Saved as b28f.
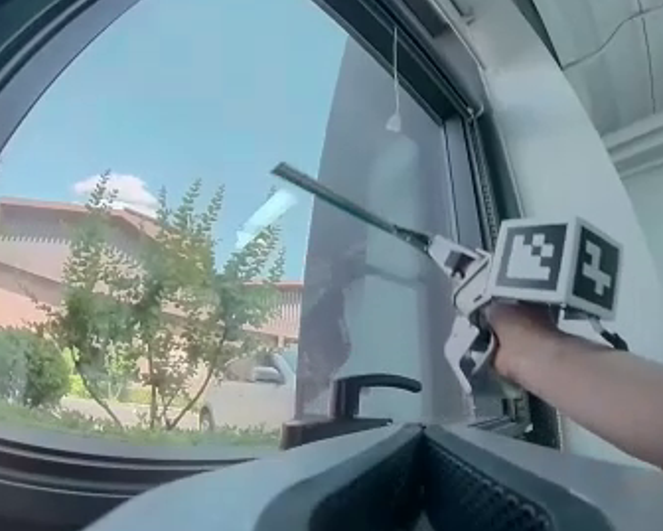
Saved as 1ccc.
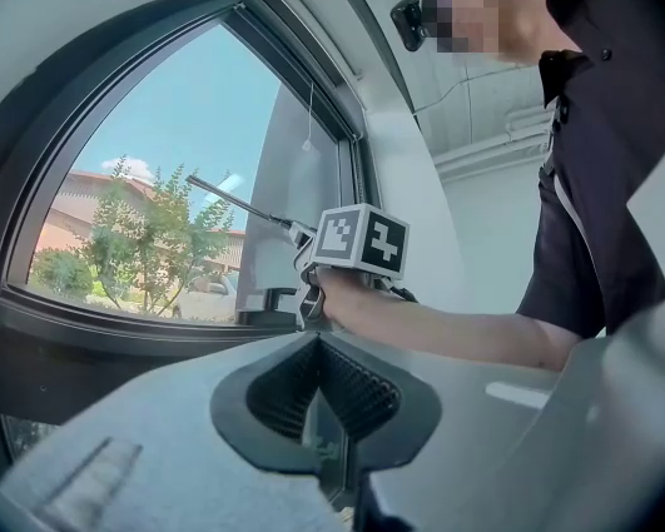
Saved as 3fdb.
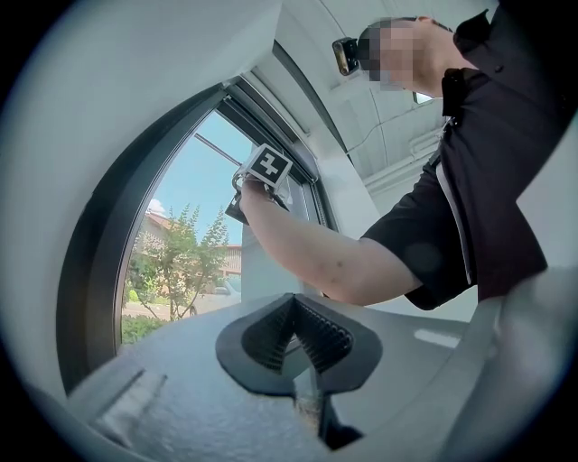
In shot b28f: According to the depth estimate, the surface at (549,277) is 16.1 cm from the camera.
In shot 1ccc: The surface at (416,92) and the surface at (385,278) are 173.7 cm apart.
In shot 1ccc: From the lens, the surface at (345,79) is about 59.7 cm away.
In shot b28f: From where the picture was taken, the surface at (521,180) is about 58.1 cm away.
